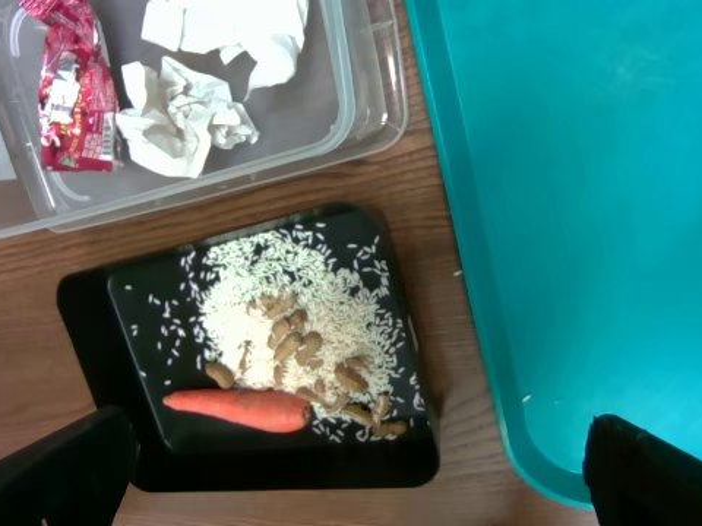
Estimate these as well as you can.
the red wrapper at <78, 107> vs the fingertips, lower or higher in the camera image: Higher
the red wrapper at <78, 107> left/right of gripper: Left
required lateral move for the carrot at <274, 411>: Left
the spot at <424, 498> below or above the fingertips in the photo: Below
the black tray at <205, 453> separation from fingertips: 359 millimeters
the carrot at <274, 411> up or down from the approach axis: Down
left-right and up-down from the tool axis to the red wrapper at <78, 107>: Left 198 millimeters / up 26 millimeters
